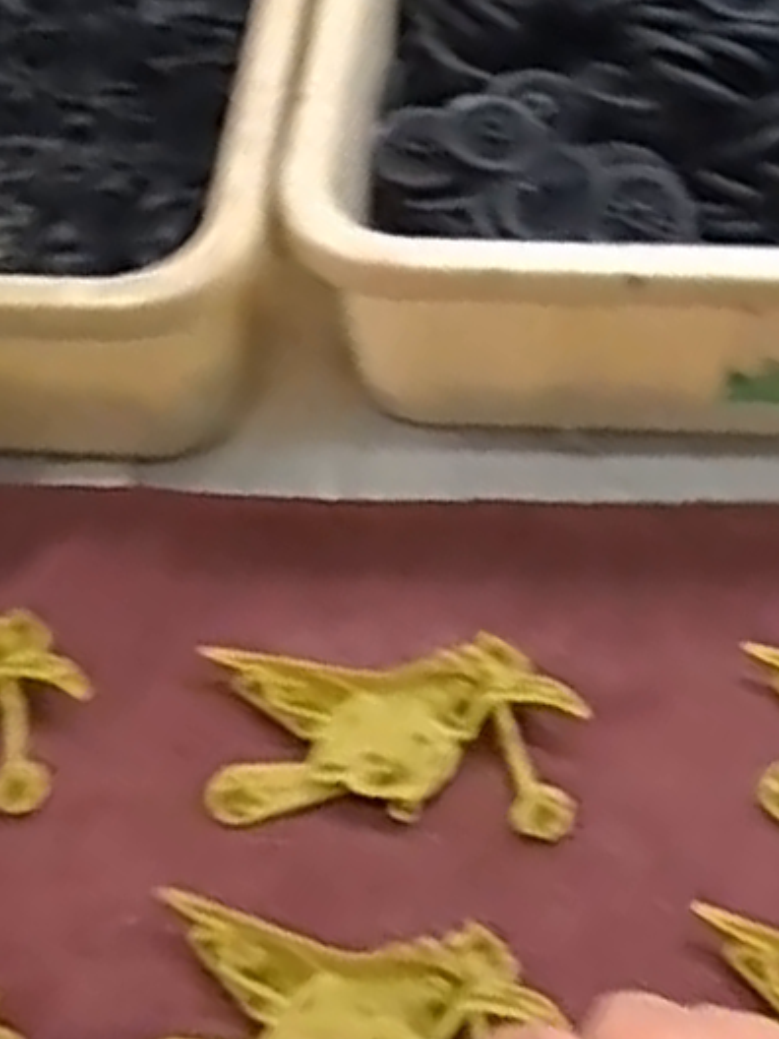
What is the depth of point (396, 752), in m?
0.404
